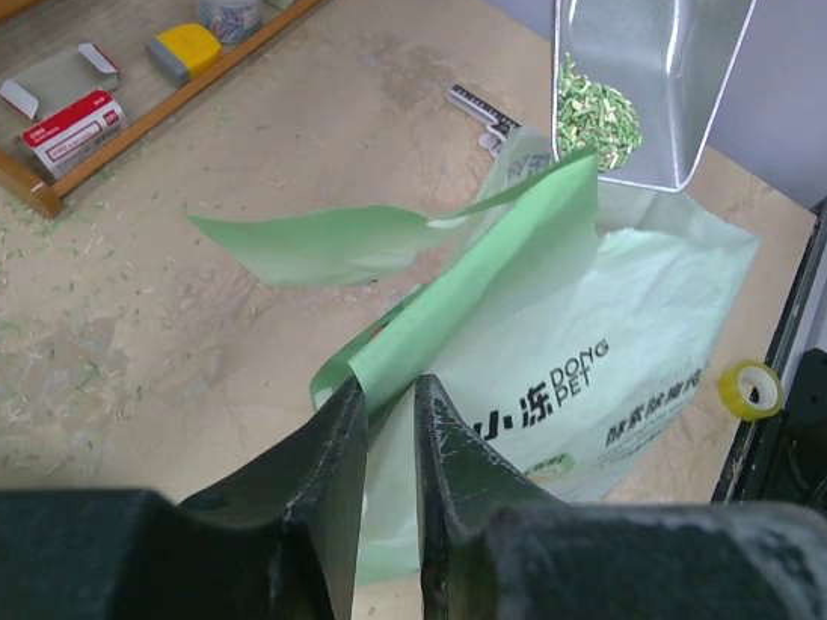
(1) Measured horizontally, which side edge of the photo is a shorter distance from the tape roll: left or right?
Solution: right
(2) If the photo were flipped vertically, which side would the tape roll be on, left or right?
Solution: right
